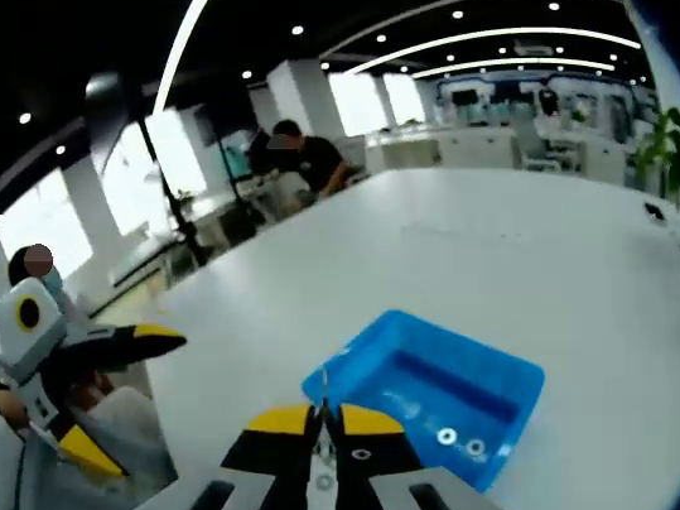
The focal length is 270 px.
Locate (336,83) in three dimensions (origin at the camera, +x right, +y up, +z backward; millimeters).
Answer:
(-18, 3172, -4207)

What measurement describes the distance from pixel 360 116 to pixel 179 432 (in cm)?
534.3

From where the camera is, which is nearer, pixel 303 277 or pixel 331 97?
pixel 303 277

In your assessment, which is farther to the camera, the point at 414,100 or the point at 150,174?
the point at 414,100

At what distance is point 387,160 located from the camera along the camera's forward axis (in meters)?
3.19

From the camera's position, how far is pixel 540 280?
0.988 ft

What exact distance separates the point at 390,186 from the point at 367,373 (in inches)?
31.27

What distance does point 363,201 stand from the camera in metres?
0.84

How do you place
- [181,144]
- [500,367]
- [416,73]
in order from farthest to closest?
[416,73]
[181,144]
[500,367]

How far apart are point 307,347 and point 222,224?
8.553ft

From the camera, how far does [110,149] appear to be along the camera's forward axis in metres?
0.59

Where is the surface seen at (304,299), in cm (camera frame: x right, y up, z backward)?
(-5.7, -7.3, -42.6)

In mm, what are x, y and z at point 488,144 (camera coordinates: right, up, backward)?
(1376, 1031, -2032)

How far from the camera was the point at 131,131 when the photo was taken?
2777 millimetres

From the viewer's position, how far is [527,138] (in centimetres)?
140.7

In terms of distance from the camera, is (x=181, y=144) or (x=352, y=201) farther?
(x=181, y=144)

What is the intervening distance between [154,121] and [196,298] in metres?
4.05

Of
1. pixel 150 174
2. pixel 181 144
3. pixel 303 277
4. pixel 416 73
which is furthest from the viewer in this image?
pixel 416 73

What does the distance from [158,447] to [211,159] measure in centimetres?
429.4

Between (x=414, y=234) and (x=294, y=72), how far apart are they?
3632mm

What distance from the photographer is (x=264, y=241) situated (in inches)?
30.00

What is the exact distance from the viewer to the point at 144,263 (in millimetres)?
620

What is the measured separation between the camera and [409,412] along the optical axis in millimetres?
206
